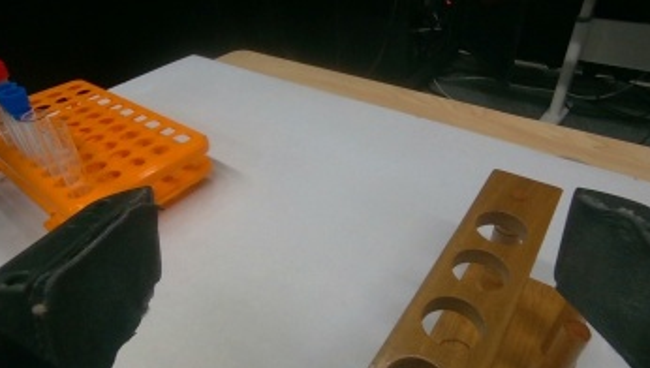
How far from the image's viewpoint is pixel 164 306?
0.870ft

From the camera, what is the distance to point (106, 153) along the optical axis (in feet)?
1.114

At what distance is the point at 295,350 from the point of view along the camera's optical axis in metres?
0.238

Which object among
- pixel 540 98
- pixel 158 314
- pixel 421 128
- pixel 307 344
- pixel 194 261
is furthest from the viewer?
pixel 540 98

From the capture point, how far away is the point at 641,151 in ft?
1.348

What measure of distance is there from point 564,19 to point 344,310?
2051mm

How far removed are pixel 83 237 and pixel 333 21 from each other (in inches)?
64.75

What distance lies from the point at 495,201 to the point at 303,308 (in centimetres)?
13.3

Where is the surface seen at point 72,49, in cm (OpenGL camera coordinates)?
(-63.2, 33.6, -99.5)

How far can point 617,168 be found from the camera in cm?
39.1

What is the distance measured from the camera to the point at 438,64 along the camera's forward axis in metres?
1.979

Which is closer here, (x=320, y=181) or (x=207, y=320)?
(x=207, y=320)

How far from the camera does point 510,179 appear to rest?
216 mm

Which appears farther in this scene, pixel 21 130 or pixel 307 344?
pixel 21 130

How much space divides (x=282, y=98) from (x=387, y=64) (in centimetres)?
123.8

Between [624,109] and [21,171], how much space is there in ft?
6.564

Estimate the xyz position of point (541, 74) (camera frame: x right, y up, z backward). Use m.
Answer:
(1.047, 0.531, -1.983)

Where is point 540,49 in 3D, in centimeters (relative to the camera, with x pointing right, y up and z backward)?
(101.7, 63.6, -194.1)

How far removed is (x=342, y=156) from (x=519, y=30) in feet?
4.640

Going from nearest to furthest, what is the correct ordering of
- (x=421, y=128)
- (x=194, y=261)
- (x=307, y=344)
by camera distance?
(x=307, y=344)
(x=194, y=261)
(x=421, y=128)

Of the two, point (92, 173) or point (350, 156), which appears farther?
point (350, 156)

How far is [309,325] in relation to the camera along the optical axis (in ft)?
0.820

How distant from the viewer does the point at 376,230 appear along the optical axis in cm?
31.3
